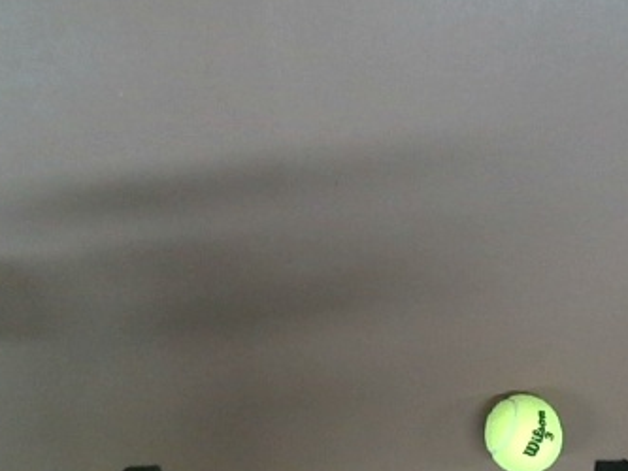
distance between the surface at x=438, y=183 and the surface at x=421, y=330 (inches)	5.3
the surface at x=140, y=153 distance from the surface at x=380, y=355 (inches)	10.8
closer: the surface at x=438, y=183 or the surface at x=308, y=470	surface at x=438, y=183
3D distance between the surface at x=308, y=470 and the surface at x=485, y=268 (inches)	10.3
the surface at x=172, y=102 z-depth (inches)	25.1
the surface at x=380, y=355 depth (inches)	26.2
